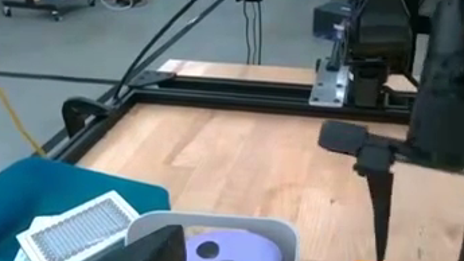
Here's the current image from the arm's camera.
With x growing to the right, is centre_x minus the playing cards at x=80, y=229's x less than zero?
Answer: no
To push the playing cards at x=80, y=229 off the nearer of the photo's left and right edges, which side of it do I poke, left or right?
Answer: right
